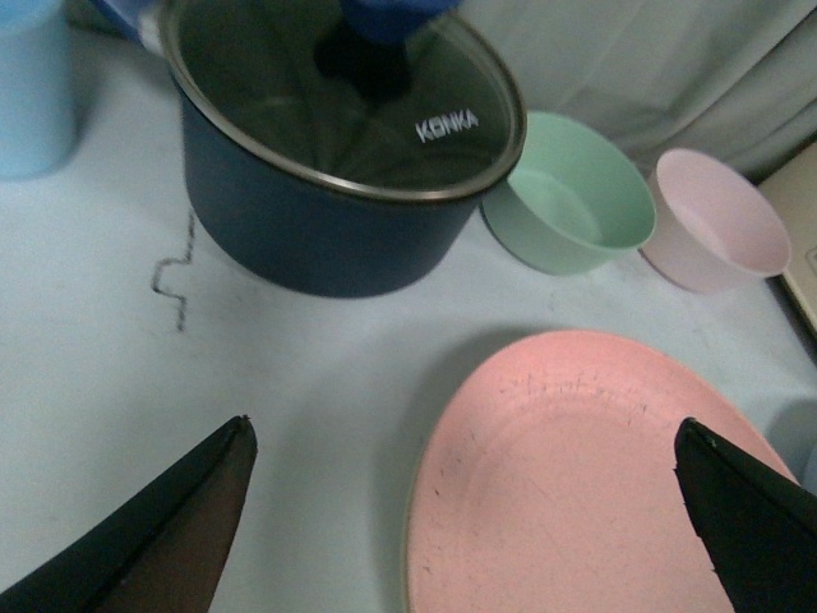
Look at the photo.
(1) Of two statements, 'the pink plate at <549, 510> is left of the centre' and 'the pink plate at <549, 510> is right of the centre', which is false, the first or the second?
Solution: the first
(2) Where would you grab the blue cup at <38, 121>, its right or left side, to pull it in toward the middle of the image?
Solution: right
(3) Which of the gripper's sides, left or right, faces away from the blue cup from the wrist camera's view?
Solution: right
